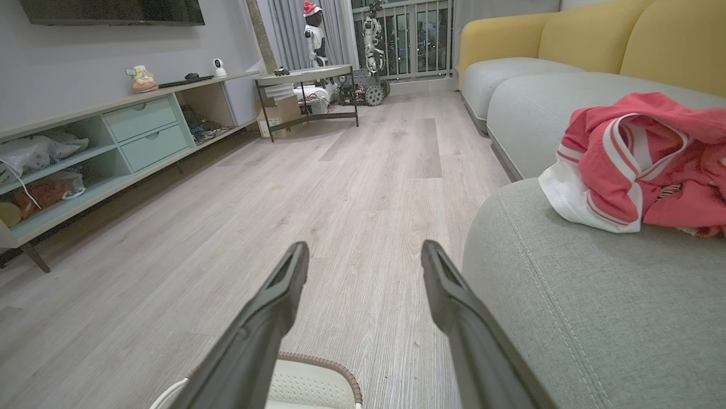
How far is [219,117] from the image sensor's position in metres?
2.186

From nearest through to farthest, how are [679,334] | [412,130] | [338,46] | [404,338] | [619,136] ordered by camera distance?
1. [679,334]
2. [619,136]
3. [404,338]
4. [412,130]
5. [338,46]

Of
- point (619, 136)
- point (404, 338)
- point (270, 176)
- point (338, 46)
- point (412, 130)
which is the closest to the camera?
point (619, 136)

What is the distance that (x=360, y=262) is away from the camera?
35.44 inches

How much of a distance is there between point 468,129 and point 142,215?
2057mm

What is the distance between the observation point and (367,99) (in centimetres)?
329.1

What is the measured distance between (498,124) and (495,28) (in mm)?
1701

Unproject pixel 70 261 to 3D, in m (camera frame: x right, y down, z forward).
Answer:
(-1.222, 0.233, 1.150)

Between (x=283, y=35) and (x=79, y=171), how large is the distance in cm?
280.3

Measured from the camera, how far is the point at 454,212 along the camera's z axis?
42.85 inches

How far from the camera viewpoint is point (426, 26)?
358.1cm

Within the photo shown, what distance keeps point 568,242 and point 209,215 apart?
1.387 meters

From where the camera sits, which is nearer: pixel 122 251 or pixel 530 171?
pixel 530 171

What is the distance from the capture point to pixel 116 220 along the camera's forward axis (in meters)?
1.442

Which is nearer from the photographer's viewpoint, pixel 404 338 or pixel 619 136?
pixel 619 136

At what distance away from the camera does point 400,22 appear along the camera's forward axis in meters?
3.631

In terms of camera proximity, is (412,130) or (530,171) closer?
(530,171)

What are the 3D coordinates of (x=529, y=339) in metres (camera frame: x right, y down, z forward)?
(0.163, 0.131, 0.276)

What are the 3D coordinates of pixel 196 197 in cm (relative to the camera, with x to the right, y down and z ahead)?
(-90.8, -4.1, 155.0)

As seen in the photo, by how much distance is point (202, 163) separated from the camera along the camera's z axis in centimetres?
211.2

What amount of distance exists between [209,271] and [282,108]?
1.736m

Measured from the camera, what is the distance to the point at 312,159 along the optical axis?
1.854m

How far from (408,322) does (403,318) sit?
0.050 ft
